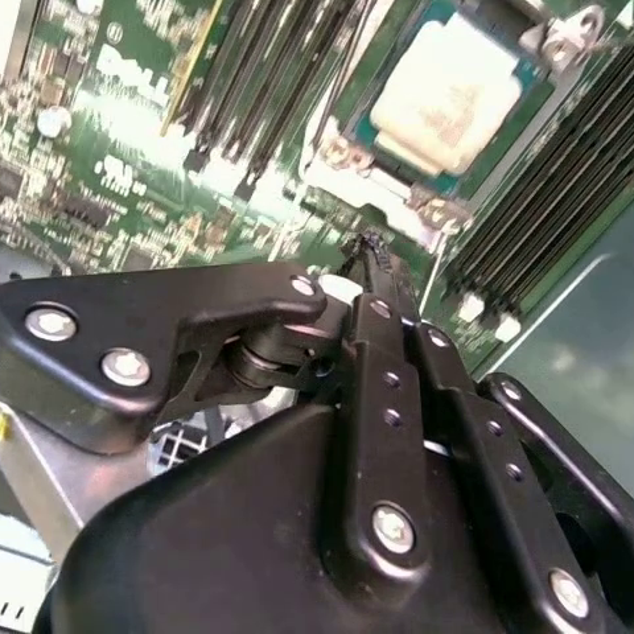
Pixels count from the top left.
Were the photo reflected across its vertical midline, where would the cpu end up, right or left? left
Reading the picture upward from its lower edge, which comes last, the processor socket or the cpu? the cpu
Right or left: which direction should I push the processor socket to close its gap with the photo's centre line? left
